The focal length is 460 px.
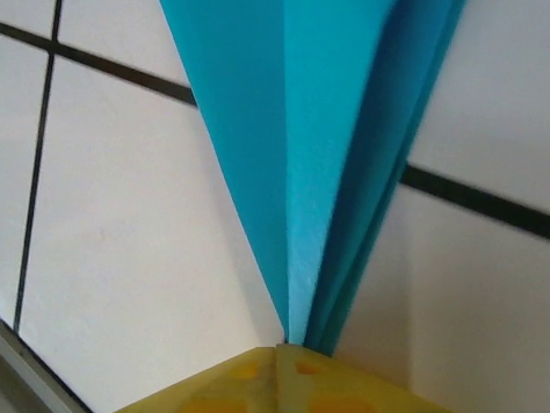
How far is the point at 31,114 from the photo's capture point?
0.461 feet

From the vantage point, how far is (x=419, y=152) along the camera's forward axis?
0.077 metres

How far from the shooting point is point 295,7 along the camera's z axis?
82 mm

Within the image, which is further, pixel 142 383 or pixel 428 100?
pixel 142 383

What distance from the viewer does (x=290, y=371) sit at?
0.078m

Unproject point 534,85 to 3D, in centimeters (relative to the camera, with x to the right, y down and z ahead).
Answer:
(3.8, -1.8, 6.7)

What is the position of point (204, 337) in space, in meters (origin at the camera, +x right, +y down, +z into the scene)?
(-0.017, 0.031, 0.107)

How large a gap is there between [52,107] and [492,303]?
126 millimetres

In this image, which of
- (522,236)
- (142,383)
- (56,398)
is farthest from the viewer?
(56,398)

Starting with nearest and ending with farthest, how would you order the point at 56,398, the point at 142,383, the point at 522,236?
the point at 522,236 < the point at 142,383 < the point at 56,398

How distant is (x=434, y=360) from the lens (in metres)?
0.078

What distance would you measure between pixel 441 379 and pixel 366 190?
0.035m

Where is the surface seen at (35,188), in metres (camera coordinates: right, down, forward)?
(-0.076, -0.006, 0.143)

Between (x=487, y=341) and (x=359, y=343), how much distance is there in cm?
2.2

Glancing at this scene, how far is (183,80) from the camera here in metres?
0.104

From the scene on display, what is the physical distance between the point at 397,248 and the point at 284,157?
2.7 centimetres

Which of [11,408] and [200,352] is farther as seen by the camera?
[11,408]

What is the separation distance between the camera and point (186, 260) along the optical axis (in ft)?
0.356

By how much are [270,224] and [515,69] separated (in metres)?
0.050

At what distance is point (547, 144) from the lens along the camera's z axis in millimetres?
66

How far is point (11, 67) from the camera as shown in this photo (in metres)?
0.145

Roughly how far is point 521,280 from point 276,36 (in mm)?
60
